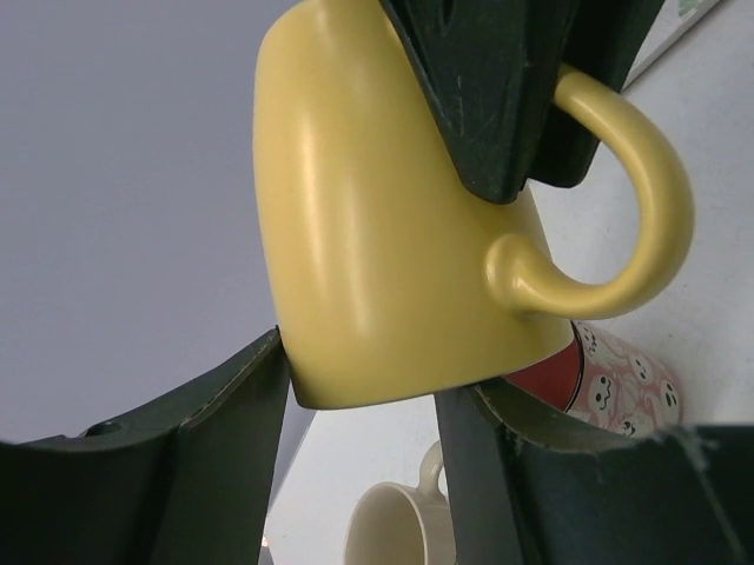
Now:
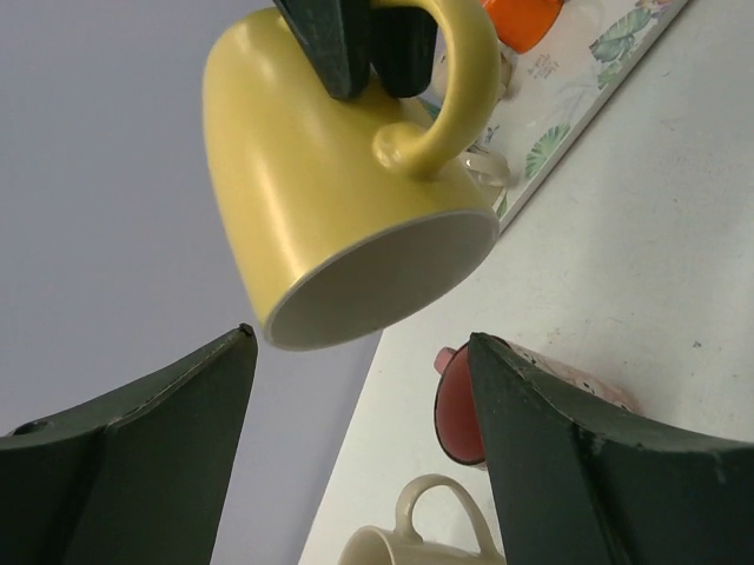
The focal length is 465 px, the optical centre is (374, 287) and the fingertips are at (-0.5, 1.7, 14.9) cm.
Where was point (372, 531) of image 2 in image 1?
[391, 487]
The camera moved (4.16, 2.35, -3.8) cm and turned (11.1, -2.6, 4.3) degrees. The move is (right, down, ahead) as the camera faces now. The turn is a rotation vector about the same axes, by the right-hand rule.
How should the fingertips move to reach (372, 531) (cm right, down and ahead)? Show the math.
Match in image 1: (391, 487)
Lens distortion: small
With the camera's turn undone = (391, 487) rotated by (-11.1, 2.6, -4.3) degrees = (436, 603)
Shift in y = 603 - 531 = 72 px
Pixels from centre = 603 - 287 = 316 px
Depth = (focal length · move down - pixels from centre · move ahead) / shift = (465 · 2.35 - 316 · (-3.8)) / 72 = (1092.75 - (-1200.8)) / 72 = 2293.55 / 72 = 31.9 cm
Right of the camera = (x - centre x) · depth / focal length = (372 - 374) · 31.9 / 465 = -0.1 cm
Down from the camera = (y - centre y) · depth / focal length = (531 - 287) · 31.9 / 465 = 16.7 cm
Offset = (right, down, depth) - fingertips = (-0.1, 16.7, 31.9) - (-0.5, 1.7, 14.9) = (0.4, 15.0, 17.0) cm
Between the fingers? no
